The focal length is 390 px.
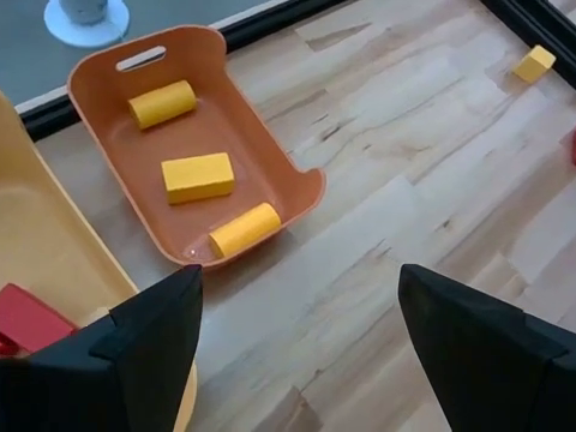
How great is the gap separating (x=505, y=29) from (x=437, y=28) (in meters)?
0.117

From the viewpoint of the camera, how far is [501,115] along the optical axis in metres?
0.508

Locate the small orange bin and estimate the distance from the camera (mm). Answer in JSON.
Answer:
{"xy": [99, 102], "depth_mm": 335}

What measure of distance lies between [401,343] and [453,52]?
0.395m

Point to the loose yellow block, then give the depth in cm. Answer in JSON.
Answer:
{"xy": [535, 63], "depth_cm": 52.3}

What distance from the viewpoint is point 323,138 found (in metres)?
0.429

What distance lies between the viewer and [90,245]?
0.988 feet

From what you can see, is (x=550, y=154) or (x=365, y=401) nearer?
(x=365, y=401)

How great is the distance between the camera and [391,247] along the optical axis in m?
0.397

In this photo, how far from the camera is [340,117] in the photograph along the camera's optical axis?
1.460 ft

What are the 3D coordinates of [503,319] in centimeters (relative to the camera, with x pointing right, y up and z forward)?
(4.1, -2.0, 7.6)

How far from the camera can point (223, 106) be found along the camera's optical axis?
0.389m

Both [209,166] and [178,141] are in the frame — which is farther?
[178,141]

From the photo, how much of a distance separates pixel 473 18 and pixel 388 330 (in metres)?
0.472

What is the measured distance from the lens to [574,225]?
46.7cm

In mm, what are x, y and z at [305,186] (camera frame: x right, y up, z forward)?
(14, 25, 337)

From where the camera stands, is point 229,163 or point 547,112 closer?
point 229,163

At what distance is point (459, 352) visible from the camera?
7.9 cm

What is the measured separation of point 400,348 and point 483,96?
0.348 m
